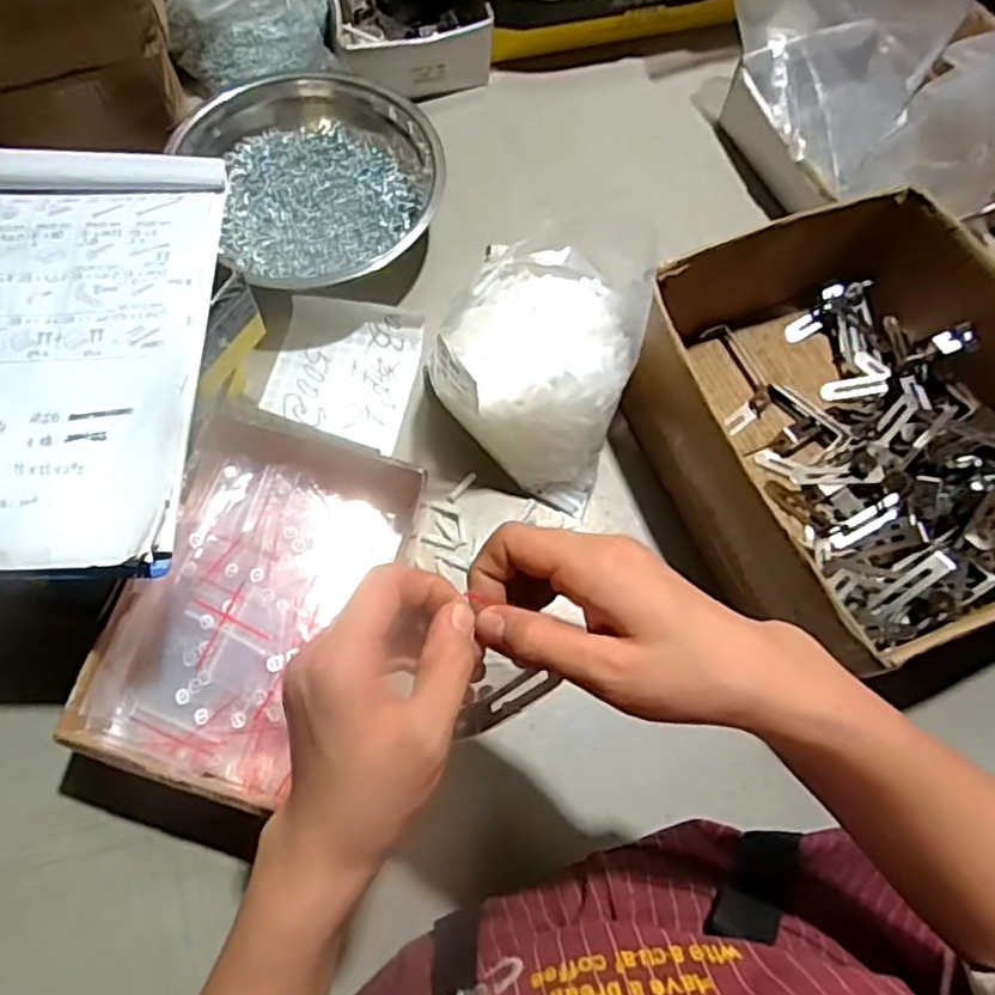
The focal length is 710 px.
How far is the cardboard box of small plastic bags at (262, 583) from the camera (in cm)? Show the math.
Edges: (325, 434), (153, 780)
True span ≈ 28.2 cm
Apparent span = sqrt((325 - 153)^2 + (780 - 434)^2) = 386 px
Depth = focal length * true span / apparent span = 710 * 28.2 / 386 = 51.9 cm
